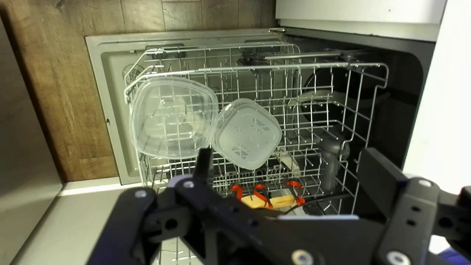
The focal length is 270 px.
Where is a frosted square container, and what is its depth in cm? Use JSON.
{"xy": [248, 134], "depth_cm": 64.7}
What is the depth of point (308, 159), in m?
0.841
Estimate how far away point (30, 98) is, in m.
1.095
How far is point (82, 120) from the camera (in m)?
1.169
